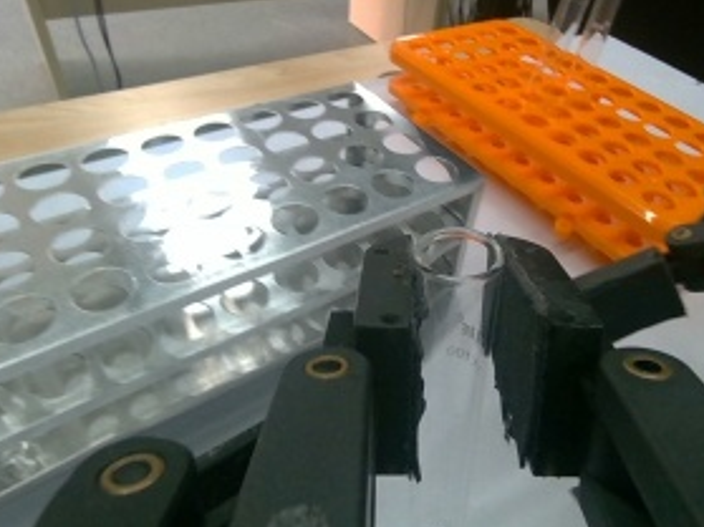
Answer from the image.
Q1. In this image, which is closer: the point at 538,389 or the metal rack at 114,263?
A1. the point at 538,389

